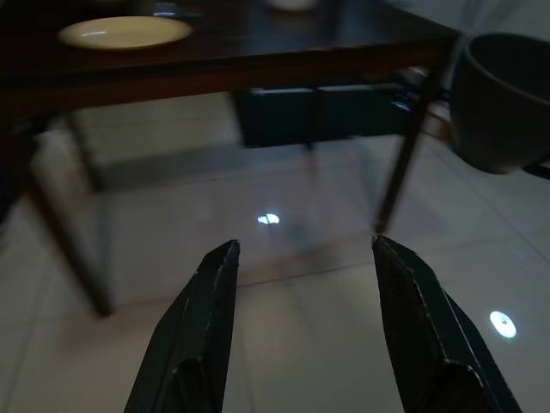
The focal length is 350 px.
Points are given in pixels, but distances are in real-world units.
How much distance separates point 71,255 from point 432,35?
3.114 ft

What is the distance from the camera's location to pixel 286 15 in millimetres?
885

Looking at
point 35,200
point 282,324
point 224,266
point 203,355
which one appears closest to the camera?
point 203,355

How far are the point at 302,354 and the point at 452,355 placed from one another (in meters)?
0.846

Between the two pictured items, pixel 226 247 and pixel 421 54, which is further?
pixel 421 54

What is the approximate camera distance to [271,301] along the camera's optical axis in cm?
95.0

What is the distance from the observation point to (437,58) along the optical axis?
2.616 ft

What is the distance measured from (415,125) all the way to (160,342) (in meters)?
0.957

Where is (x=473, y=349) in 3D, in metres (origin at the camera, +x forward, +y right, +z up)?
(0.068, 0.038, -0.028)

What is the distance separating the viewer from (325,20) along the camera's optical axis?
863 millimetres

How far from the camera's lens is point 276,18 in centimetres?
85.4

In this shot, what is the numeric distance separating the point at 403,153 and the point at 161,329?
99.6 centimetres

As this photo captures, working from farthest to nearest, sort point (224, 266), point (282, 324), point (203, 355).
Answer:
1. point (282, 324)
2. point (224, 266)
3. point (203, 355)

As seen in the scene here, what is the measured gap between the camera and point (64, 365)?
0.818 meters

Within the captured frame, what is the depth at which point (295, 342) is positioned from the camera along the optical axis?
867 mm

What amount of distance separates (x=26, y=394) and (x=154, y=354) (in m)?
0.965

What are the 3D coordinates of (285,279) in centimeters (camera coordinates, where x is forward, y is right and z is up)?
(100.9, 2.1, -21.0)

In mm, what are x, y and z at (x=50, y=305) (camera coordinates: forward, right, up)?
(921, -601, -263)

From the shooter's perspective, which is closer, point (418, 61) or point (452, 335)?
point (452, 335)

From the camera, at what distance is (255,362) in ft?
2.720

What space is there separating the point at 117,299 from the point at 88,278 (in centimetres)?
13.6

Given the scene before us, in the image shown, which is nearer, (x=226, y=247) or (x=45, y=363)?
(x=226, y=247)

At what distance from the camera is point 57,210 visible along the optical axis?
713mm
